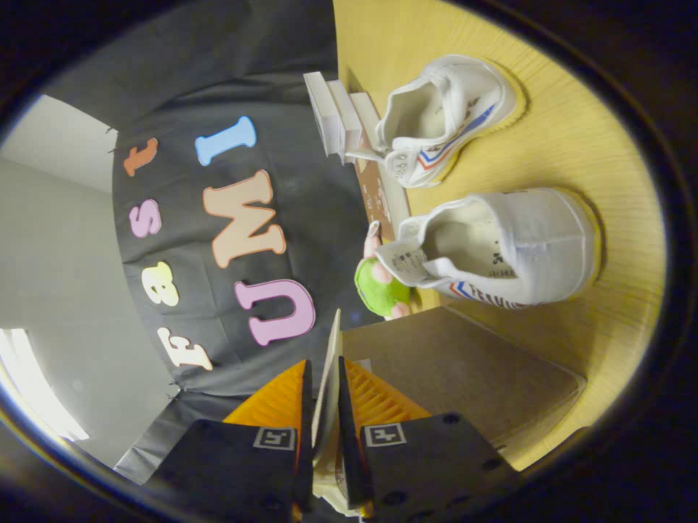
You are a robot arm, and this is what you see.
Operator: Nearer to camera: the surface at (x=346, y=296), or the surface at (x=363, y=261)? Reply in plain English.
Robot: The surface at (x=363, y=261) is closer.
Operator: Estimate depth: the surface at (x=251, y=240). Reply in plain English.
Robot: Roughly 91.4 cm from the viewpoint.
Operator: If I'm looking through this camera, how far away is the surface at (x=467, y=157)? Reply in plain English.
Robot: It's about 19.4 cm away.
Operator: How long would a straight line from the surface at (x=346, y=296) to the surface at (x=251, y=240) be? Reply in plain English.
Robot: The distance is about 47.1 cm.
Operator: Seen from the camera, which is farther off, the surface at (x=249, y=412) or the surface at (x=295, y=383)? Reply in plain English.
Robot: That would be the surface at (x=295, y=383).
